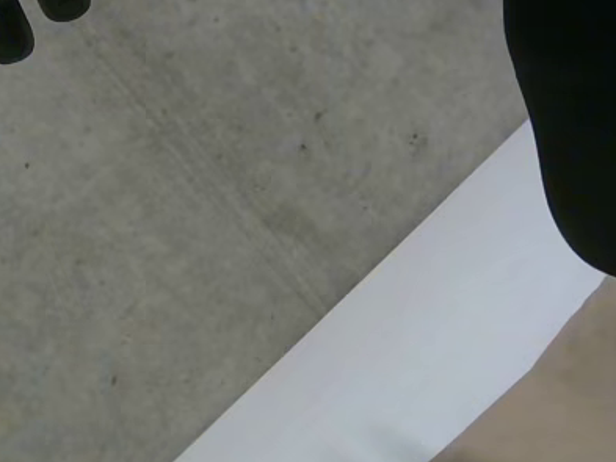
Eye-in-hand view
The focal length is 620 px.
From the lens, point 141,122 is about 61.6 centimeters away.
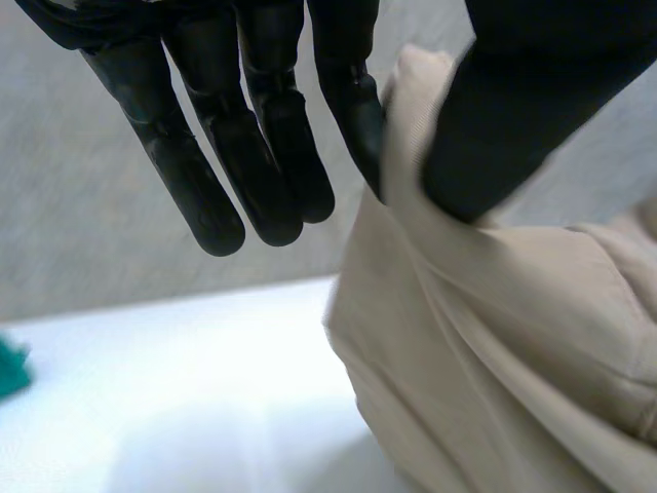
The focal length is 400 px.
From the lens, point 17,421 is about 35.3 centimeters away.
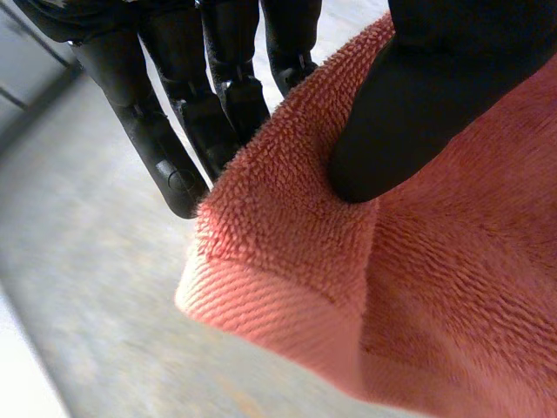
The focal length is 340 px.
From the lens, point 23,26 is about 106.7 centimeters away.
